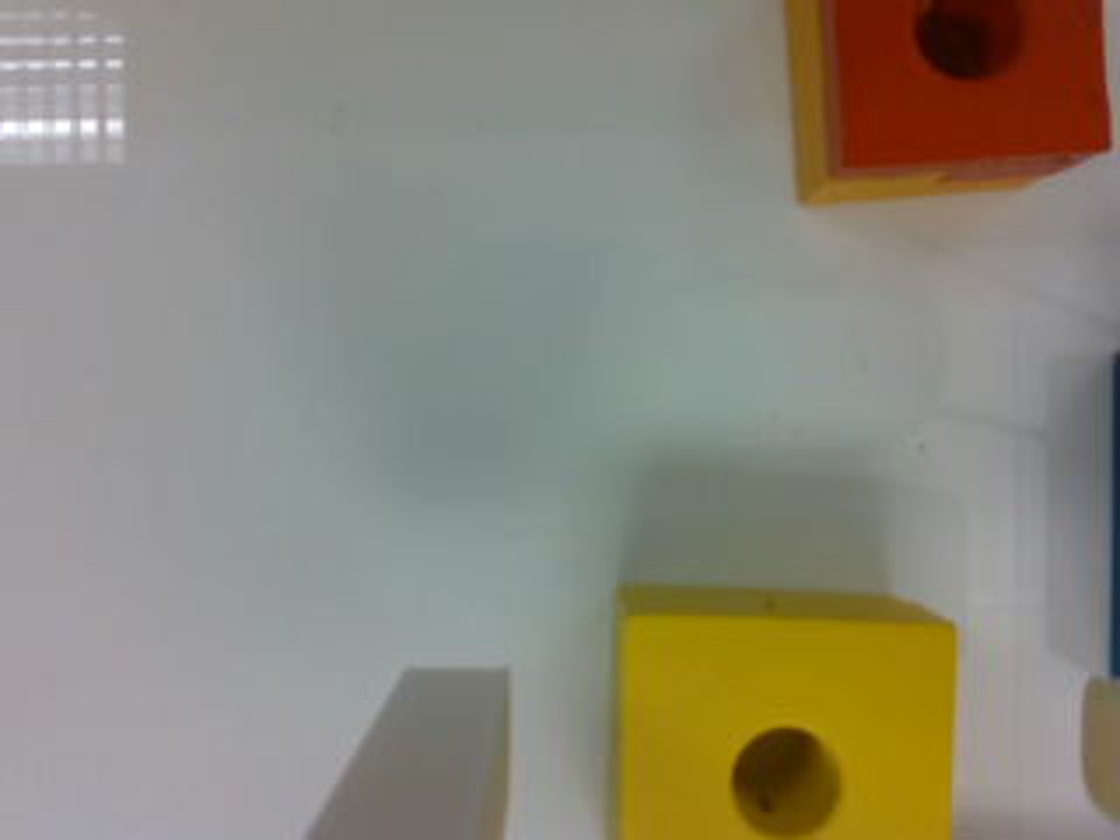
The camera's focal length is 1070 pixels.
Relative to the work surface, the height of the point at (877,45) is 1.1 in.
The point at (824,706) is 1.1 in above the work surface.
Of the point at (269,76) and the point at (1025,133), the point at (269,76) is lower.
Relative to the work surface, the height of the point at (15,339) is 0.0 in.
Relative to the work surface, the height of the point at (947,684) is 1.2 in.
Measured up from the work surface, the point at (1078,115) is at 1.1 in.
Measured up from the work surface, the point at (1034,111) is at 1.1 in.
